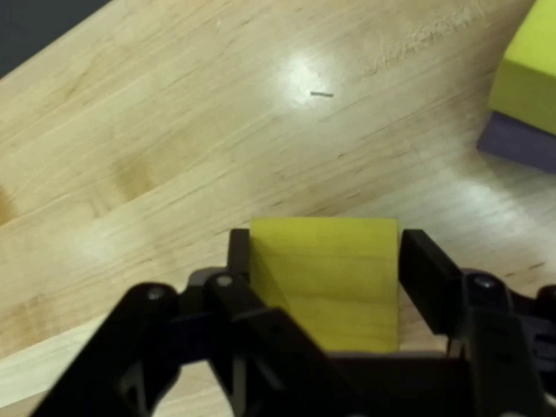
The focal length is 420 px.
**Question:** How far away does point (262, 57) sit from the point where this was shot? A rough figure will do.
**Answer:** Somewhere near 9in.

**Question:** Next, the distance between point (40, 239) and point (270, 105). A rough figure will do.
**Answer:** About 7in, straight-line.

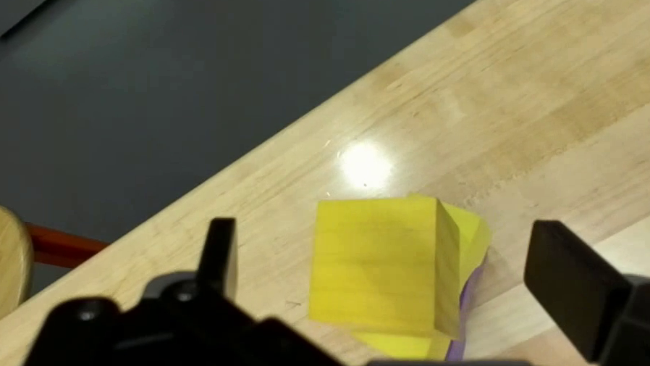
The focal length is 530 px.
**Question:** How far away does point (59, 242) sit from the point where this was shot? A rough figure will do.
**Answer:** Somewhere near 41in.

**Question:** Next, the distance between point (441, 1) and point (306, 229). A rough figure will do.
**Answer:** About 56in, straight-line.

